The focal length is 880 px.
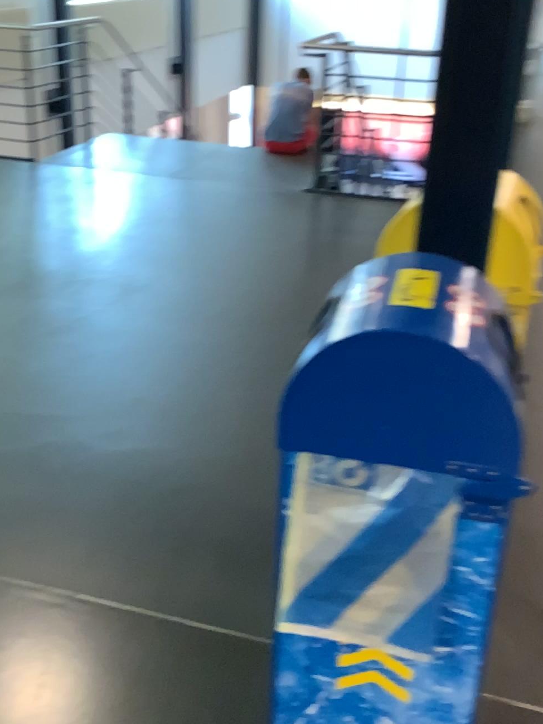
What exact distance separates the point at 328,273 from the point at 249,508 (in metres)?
1.91

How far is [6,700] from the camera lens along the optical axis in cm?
201

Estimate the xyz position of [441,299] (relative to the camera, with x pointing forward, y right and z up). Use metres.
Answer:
(1.42, 0.27, 0.10)

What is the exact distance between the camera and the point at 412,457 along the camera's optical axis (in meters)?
1.37

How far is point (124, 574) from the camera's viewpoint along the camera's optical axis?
7.94 feet

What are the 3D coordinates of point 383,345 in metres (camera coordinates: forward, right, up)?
(1.32, 0.17, 0.03)

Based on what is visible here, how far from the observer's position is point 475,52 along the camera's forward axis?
1680 millimetres

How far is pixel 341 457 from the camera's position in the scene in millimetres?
1392

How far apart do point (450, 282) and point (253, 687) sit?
114 centimetres

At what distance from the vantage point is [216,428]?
3155 mm

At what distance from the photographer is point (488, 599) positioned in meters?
1.46

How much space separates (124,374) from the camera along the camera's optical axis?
3516 millimetres

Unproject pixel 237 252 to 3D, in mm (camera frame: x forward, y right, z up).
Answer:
(4862, -191, 603)

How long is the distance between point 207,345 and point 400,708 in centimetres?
235

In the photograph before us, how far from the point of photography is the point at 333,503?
1428mm

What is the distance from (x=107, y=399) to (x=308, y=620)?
6.30 feet

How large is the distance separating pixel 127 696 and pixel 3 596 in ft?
1.62
